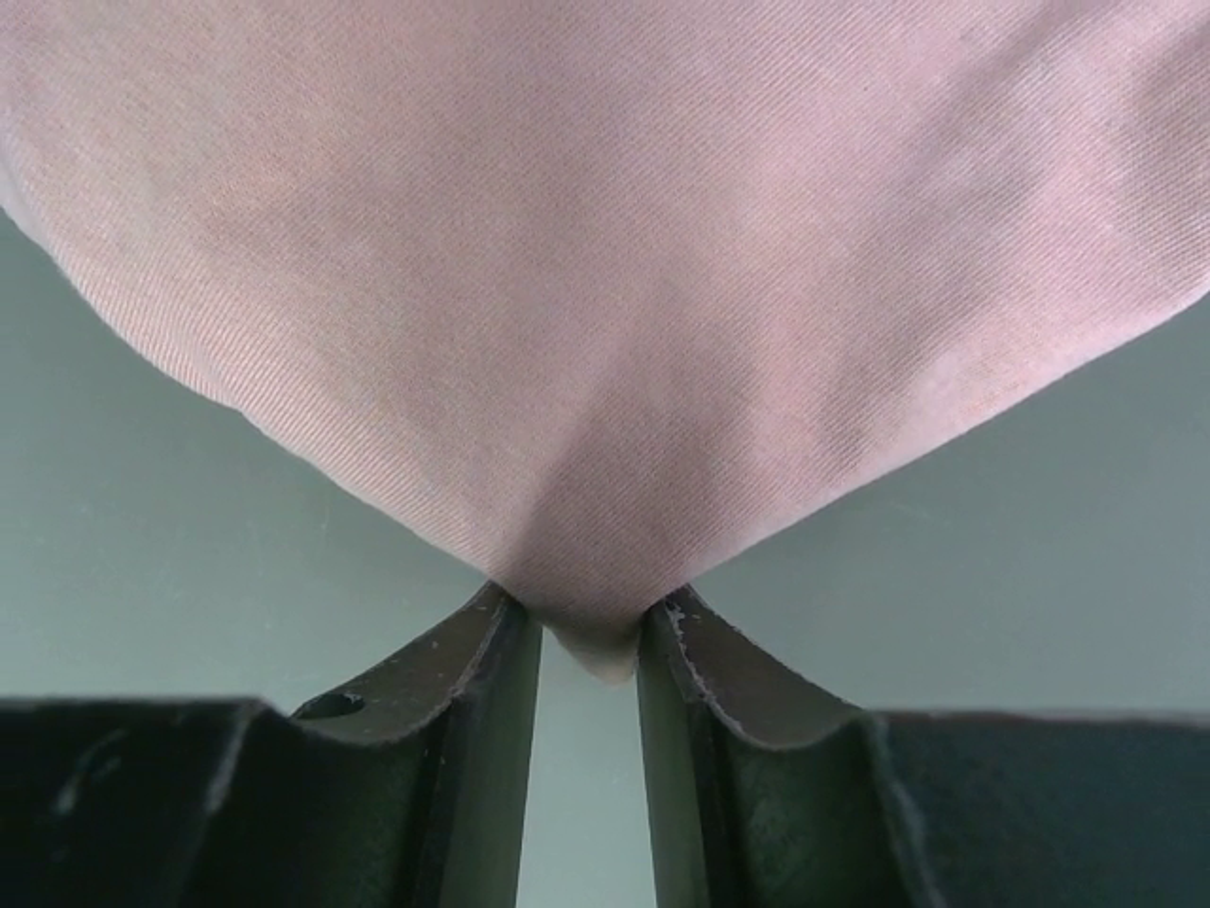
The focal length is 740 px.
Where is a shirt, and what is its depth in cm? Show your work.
Pixel: (605, 265)
Edges: (99, 315), (1175, 315)
Apparent span = 1175 − 99 = 1076 px
Real span ≈ 15.6 cm
Depth = focal length × real span / apparent span = 740 × 15.6 / 1076 = 10.7 cm
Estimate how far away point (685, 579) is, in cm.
12.0
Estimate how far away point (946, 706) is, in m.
0.17
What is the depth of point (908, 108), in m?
0.10
